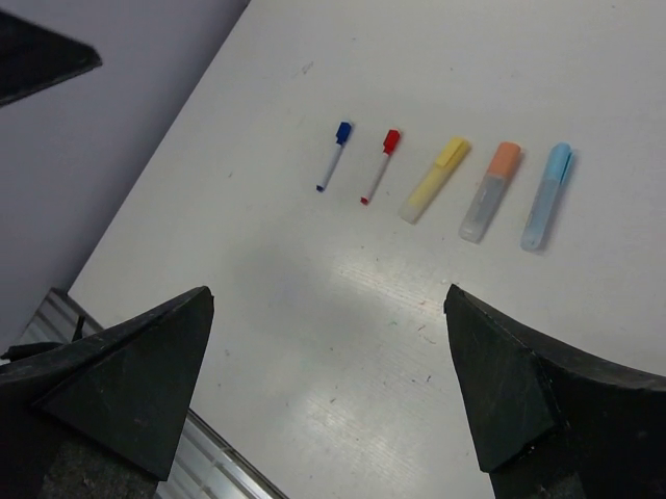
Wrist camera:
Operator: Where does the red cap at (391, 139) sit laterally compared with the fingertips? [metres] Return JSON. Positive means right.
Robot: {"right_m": 0.068}
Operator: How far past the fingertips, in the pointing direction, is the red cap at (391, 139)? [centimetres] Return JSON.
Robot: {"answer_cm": 36.7}
